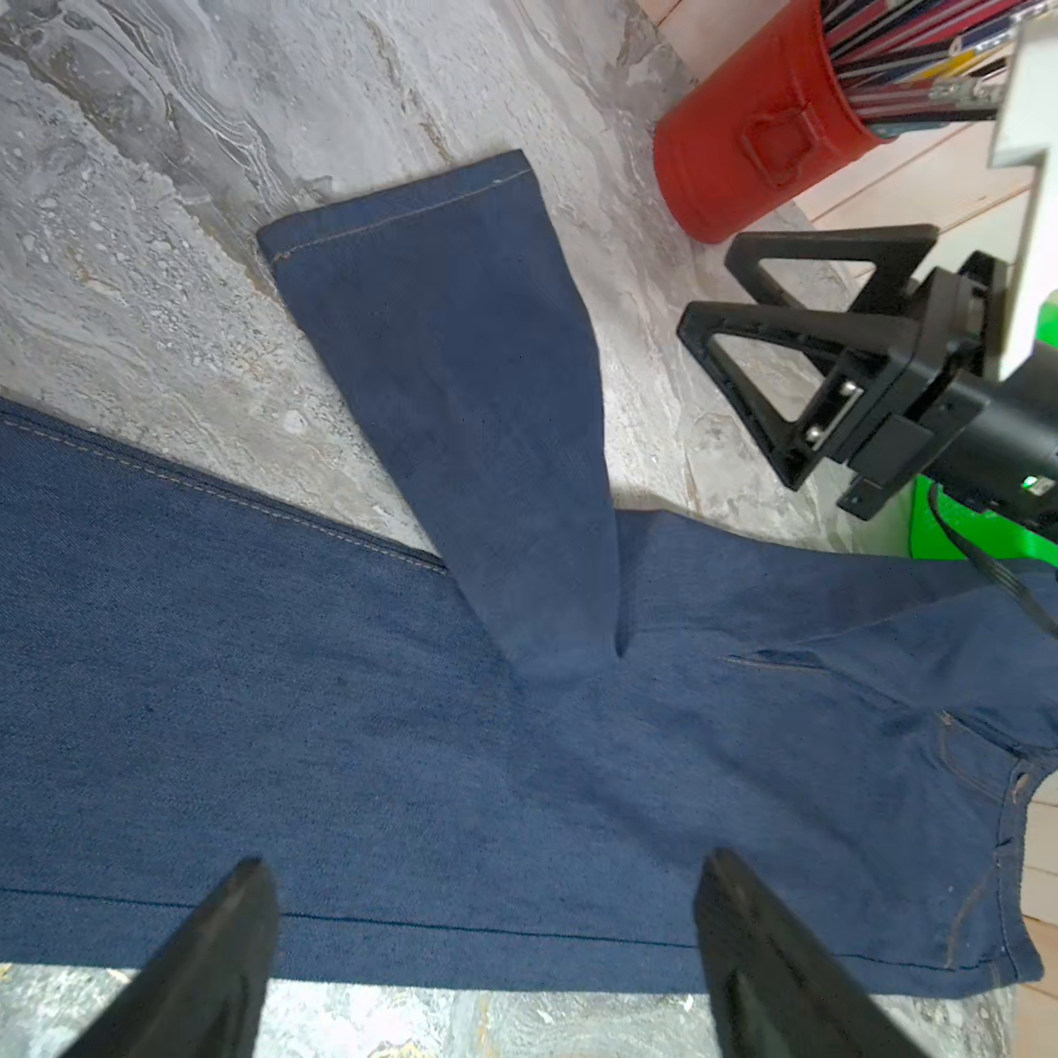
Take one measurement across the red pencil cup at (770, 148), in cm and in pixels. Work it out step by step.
True size: about 8.6 cm
Edge pixels: (720, 67), (798, 193)
Apparent size = sqrt((798 - 720)^2 + (193 - 67)^2) = 148 px
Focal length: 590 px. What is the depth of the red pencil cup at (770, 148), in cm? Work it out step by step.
Distance from the camera = focal length * true size / apparent size = 590 * 8.6 / 148 = 34.3 cm
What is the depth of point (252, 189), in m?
0.266
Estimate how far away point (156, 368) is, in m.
0.240
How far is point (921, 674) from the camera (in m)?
0.461
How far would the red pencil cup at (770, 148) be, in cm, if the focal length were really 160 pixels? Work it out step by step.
Distance from the camera = focal length * true size / apparent size = 160 * 8.6 / 148 = 9.3 cm
